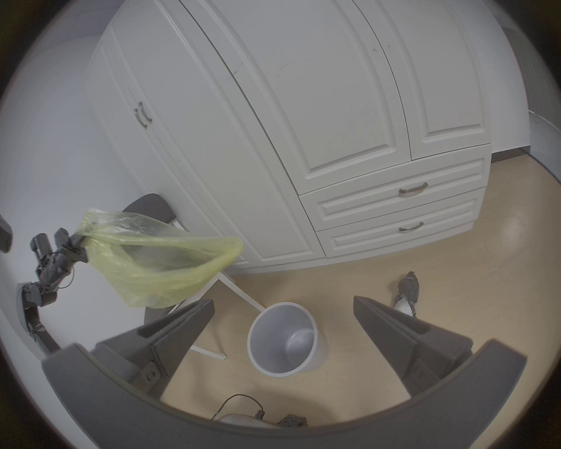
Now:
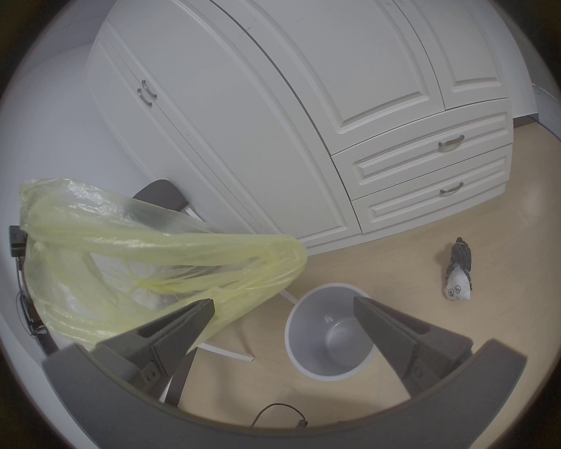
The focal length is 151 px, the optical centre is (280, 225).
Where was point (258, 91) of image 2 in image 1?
[239, 135]
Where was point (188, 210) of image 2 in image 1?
[175, 222]
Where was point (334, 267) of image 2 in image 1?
[300, 284]
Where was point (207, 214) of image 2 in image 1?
[192, 227]
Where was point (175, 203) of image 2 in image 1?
[165, 216]
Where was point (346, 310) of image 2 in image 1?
[305, 322]
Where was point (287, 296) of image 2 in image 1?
[255, 305]
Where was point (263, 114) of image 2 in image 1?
[243, 156]
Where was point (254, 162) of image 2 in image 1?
[234, 192]
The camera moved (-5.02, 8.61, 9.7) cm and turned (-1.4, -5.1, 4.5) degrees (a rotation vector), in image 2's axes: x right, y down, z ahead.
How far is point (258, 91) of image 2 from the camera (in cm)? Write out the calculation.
In image 1: (239, 135)
Lens distortion: too large to triangulate
Depth by eye ≈ 32.9 cm
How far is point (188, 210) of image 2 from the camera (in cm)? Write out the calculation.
In image 1: (175, 222)
Lens distortion: too large to triangulate
Depth by eye ≈ 67.2 cm
